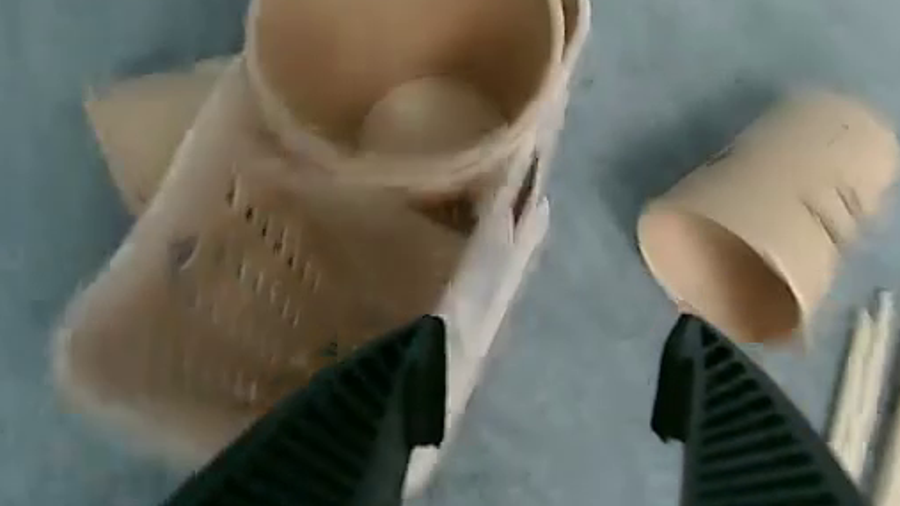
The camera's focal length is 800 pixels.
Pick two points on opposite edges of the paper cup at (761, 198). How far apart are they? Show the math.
True span ≈ 5.7 cm
Opposite edges: (705, 164), (842, 249)
Apparent span = √((842 - 705)² + (249 - 164)²) = 161 px
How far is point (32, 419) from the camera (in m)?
0.315
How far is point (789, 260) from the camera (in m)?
0.272
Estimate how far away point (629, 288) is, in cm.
33.6
